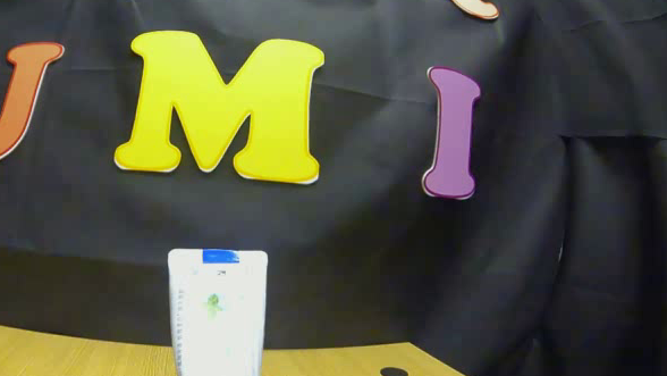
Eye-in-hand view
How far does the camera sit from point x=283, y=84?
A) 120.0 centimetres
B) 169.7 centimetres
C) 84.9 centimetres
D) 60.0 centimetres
D
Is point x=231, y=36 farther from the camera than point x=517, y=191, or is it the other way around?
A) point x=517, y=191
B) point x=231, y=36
A
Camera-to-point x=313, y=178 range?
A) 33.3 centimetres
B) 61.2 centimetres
B
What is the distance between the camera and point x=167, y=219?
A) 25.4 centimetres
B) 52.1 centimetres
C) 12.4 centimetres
B
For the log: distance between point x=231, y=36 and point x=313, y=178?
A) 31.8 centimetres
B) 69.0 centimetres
A
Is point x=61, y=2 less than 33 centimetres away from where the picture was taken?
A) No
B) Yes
A
